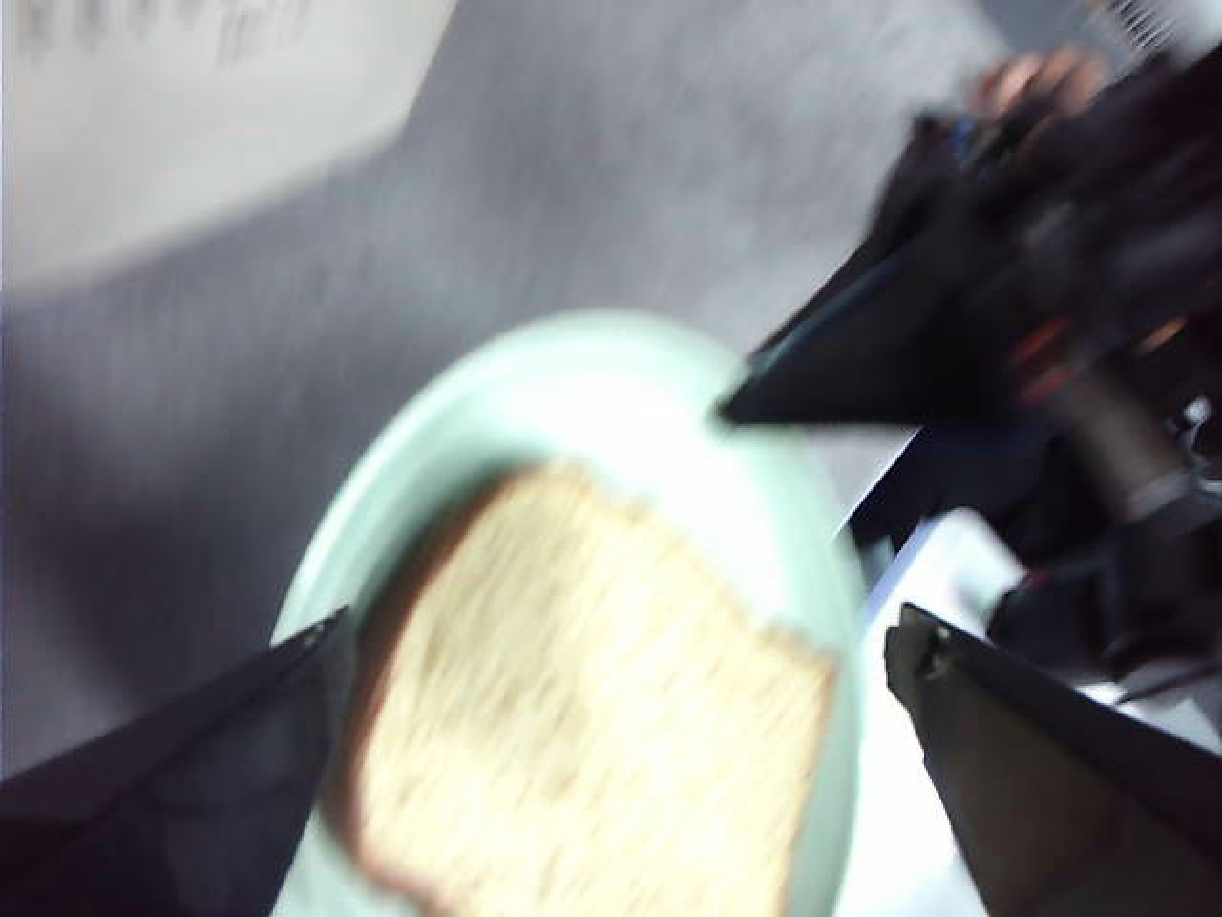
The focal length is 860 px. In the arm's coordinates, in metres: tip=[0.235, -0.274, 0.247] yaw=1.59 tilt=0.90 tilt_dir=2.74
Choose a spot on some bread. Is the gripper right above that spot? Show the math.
Bread: at (590, 746)
Going straight down, the gripper lands at: (526, 711)
Gap right in the image ≈ 0.013 m
Gap up in the image ≈ -0.005 m
Image right, in the arm's axes = (cos(yaw), sin(yaw)) = (cos(1.59), sin(1.59)) = (-0.019, 1.000)
Image up, in the arm's axes = (-sin(yaw), cos(yaw)) = (-1.000, -0.019)
Move = gap right · image right + gap up · image up = 0.013 · (-0.019, 1.000) + (-0.005) · (-1.000, -0.019) = (0.005, 0.013) m
Goal = tip + move = (0.235, -0.274) + (0.005, 0.013) = (0.240, -0.261) m
Length of the move = √(0.005² + 0.013²) = 0.014 m
Lined up (within 0.02 m)? 0.014 < 0.02, so yes
